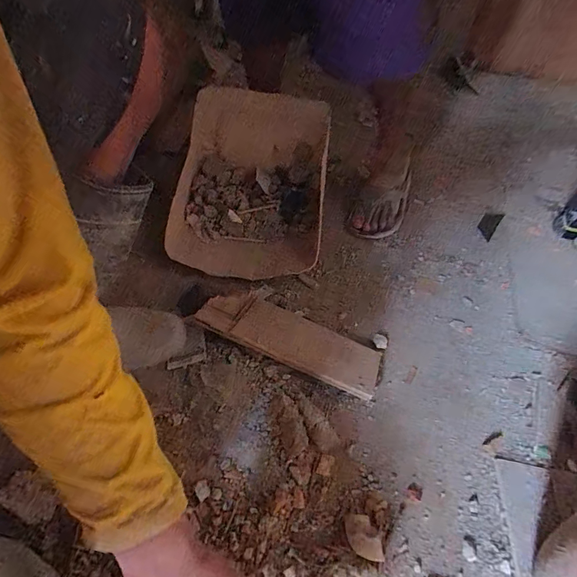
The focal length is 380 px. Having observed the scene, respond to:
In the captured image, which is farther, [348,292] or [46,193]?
[348,292]

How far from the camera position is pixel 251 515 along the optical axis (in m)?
0.426

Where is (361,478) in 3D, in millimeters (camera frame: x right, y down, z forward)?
(91, 239, 477)

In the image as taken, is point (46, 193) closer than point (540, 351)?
Yes

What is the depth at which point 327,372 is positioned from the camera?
1.776 feet

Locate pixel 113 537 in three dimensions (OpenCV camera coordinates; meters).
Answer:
(-0.125, 0.177, 0.271)

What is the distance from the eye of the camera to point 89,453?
0.879 ft

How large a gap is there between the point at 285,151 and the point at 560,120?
34.97 inches

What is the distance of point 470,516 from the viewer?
18.15 inches

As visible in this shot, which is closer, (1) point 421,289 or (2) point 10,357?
(2) point 10,357

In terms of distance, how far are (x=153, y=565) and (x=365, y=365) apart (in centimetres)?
38.0

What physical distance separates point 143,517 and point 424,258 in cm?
67.7

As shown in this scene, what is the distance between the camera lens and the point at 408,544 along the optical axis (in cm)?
43.6

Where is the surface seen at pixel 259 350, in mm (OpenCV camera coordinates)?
(-43, 91, 558)

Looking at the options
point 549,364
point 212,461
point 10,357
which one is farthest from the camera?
point 549,364

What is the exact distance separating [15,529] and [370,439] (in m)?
0.416

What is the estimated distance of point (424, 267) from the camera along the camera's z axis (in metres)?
0.767

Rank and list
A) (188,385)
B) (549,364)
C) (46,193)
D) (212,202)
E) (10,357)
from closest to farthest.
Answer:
1. (46,193)
2. (10,357)
3. (188,385)
4. (549,364)
5. (212,202)

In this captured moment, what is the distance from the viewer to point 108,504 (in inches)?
10.51

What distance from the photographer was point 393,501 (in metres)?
0.464

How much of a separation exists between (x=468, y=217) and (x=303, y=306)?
0.507m

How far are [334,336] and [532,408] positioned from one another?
31.0 cm

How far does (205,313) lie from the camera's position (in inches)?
23.09
